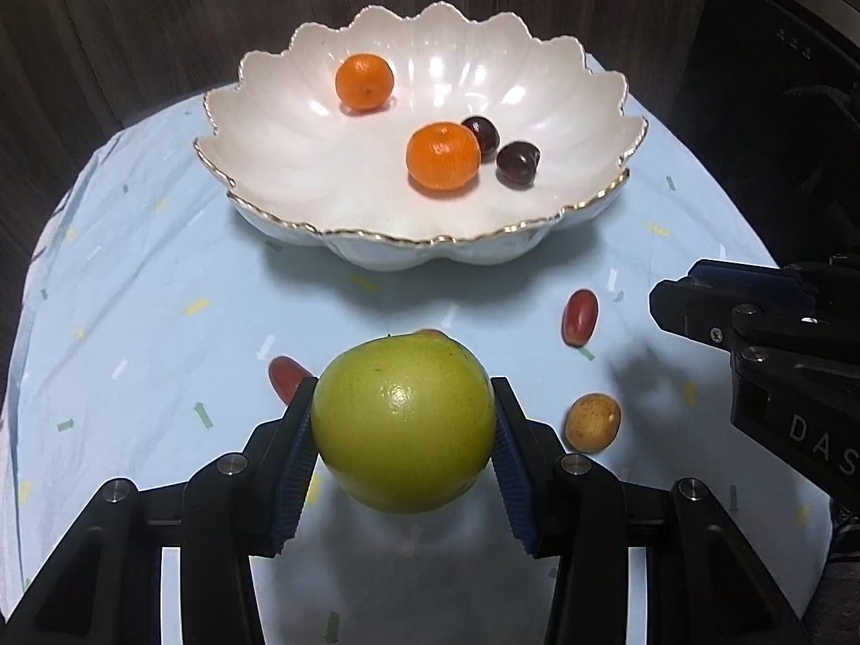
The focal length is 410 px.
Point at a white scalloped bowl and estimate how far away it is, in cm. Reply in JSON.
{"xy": [309, 171], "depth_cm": 27.7}
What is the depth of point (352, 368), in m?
0.095
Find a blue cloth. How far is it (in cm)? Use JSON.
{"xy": [158, 306], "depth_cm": 22.1}
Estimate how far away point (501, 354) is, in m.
0.197
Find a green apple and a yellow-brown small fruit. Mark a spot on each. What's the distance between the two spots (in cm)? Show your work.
Green apple: pixel (402, 408), depth ≈ 8.7 cm
Yellow-brown small fruit: pixel (594, 418), depth ≈ 15.2 cm
Difference across the image ≈ 8.6 cm
Depth difference = 15.2 - 8.7 = 6.5 cm
Distance = √(difference across the image² + depth difference²) = √(8.6² + 6.5²) = 10.8 cm
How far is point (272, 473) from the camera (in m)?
0.073
